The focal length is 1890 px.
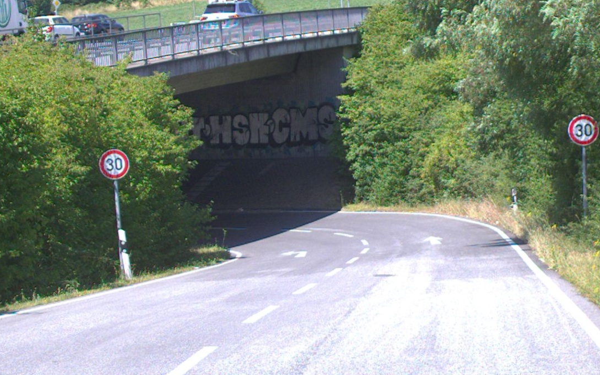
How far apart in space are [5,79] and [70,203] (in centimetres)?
325

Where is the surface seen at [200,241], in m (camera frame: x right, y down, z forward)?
(-2.55, 1.39, 48.68)

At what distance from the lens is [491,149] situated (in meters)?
54.4

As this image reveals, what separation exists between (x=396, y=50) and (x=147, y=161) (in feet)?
119

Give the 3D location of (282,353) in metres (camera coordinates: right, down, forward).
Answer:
(-0.15, 1.41, 16.23)

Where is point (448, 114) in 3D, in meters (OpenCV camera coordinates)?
(5.34, -2.61, 67.93)

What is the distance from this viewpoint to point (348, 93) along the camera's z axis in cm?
7814

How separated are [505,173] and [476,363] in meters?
46.2

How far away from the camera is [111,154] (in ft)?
131

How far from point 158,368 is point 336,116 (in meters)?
63.6

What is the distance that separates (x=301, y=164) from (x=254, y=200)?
271cm

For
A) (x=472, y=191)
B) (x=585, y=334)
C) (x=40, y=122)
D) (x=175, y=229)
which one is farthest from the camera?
(x=472, y=191)

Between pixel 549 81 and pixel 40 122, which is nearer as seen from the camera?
pixel 40 122

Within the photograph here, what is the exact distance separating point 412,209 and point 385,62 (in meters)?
8.76

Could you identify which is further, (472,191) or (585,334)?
(472,191)

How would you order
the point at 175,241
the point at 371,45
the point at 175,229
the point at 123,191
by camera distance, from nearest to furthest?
the point at 123,191, the point at 175,229, the point at 175,241, the point at 371,45

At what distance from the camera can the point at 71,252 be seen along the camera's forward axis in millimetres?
36215

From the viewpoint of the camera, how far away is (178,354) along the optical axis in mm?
16378

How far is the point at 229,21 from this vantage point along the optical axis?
74309 millimetres

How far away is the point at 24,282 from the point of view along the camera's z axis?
31097mm

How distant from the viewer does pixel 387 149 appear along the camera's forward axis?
70.4m

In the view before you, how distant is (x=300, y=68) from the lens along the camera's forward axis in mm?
77672

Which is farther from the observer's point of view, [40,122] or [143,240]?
[143,240]
